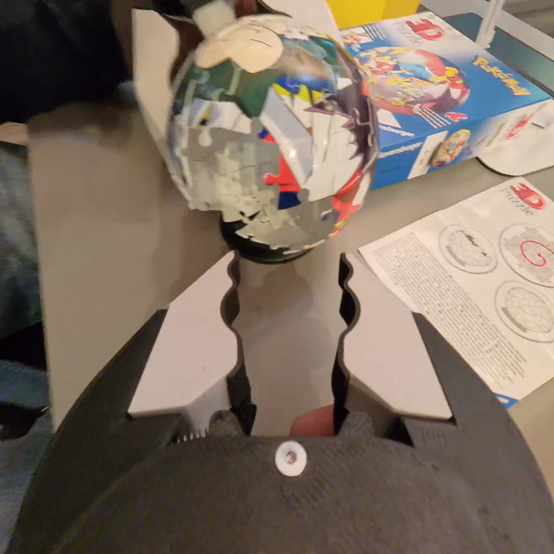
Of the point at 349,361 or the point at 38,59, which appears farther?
the point at 38,59

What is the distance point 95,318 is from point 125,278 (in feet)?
0.112

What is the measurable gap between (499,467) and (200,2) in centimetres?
26.3

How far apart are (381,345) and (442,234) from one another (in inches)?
7.81

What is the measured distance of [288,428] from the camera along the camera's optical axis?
15.9cm

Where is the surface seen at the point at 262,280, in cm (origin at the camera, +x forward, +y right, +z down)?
(20.6, -1.0, 0.4)

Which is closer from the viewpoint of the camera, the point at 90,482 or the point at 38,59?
the point at 90,482

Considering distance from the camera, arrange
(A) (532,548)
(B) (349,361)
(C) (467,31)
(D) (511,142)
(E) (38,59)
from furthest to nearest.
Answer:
(C) (467,31) → (D) (511,142) → (E) (38,59) → (B) (349,361) → (A) (532,548)

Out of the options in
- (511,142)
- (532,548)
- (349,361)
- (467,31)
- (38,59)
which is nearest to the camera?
(532,548)

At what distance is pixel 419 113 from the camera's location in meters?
0.226

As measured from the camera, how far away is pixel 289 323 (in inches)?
7.47

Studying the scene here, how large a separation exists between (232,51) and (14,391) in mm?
324

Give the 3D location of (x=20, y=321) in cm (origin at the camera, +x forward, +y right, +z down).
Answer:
(31.1, -28.9, 5.2)

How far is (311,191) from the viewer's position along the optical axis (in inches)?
4.86

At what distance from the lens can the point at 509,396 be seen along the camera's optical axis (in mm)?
165

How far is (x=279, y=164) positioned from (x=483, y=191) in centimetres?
25.0

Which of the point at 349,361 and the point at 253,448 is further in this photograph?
the point at 349,361

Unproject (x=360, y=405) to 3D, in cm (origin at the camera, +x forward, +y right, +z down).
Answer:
(6.7, 2.3, 3.4)

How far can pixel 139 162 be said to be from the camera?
26.4 centimetres

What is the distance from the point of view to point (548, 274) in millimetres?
208

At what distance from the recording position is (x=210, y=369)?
7.2cm

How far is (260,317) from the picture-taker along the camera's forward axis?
19.2 cm

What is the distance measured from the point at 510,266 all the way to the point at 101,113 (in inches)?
17.09
